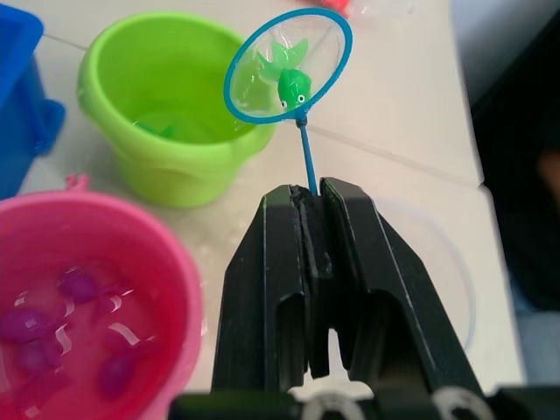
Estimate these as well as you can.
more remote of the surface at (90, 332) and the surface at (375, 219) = The surface at (90, 332).
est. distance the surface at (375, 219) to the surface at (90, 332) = 19.2 cm.
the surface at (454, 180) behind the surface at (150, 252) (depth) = 21.4 cm.
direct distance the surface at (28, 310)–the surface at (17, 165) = 9.5 cm.
